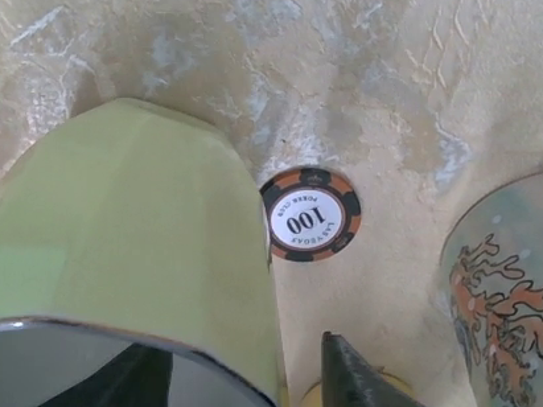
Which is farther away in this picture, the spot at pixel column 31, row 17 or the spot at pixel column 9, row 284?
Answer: I think the spot at pixel column 31, row 17.
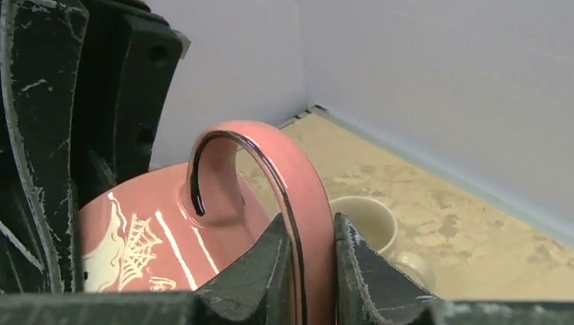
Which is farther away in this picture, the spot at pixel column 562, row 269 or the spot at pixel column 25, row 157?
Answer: I think the spot at pixel column 562, row 269.
